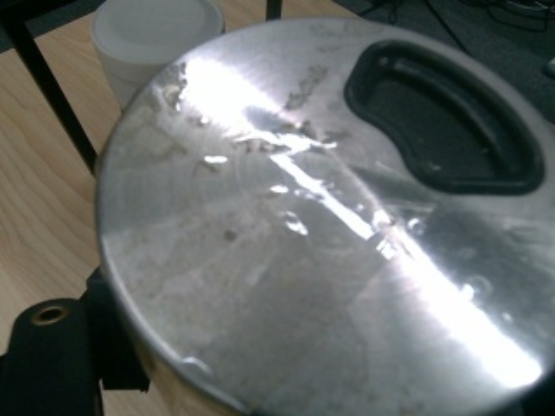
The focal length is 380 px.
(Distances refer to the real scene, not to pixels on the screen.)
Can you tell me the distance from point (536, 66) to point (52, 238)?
79.55 inches

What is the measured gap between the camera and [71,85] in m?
0.383

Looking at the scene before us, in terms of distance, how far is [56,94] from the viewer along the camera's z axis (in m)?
0.255

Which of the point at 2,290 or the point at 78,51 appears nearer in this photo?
the point at 2,290

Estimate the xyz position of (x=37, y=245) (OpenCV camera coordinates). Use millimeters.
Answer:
(-191, 30, 288)

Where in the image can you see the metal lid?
[347,226]

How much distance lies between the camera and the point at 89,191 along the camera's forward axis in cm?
31.8

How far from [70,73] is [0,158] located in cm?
12.2

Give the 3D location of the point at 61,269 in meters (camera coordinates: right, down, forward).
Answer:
(-0.166, 0.047, 0.279)

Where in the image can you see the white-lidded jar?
(151, 33)

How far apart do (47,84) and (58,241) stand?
0.122 meters

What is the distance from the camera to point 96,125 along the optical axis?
355 mm

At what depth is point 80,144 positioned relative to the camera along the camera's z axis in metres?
0.293

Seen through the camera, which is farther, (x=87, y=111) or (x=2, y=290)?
(x=87, y=111)

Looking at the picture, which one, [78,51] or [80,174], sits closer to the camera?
[80,174]

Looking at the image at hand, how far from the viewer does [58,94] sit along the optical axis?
256 millimetres

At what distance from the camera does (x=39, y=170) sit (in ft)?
1.068

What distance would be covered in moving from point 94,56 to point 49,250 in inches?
9.44

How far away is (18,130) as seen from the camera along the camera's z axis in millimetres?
348
